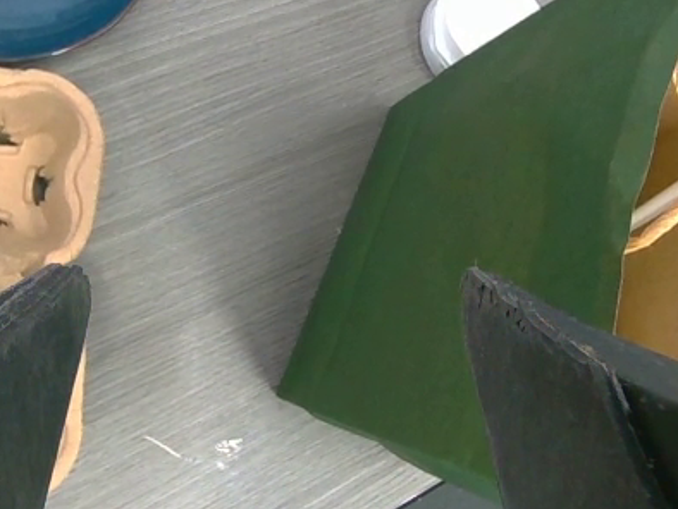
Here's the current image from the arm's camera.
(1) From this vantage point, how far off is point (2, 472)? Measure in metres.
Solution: 0.103 metres
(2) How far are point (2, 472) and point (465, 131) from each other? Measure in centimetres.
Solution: 25.6 centimetres
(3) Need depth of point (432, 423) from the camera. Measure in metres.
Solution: 0.247 metres
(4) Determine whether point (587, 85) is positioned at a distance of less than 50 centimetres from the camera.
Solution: yep
